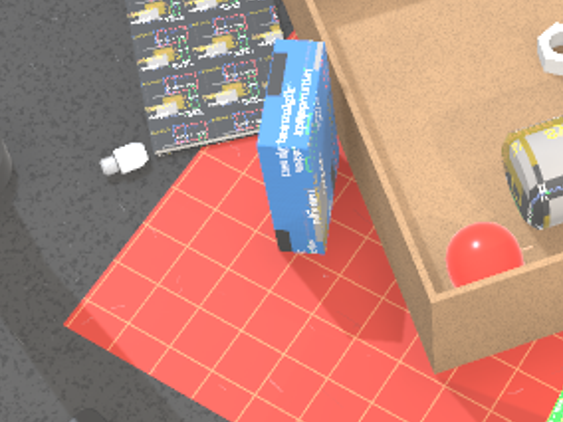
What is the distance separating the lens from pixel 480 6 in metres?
1.400

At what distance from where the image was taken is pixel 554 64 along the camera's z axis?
52.90 inches

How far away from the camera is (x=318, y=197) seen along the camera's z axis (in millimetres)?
1226

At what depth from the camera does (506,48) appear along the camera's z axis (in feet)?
4.508

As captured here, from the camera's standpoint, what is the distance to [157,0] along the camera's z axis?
4.696 feet

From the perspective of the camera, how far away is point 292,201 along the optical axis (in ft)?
4.013

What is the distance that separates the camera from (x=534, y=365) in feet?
4.004

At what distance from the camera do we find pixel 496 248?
1.203 m
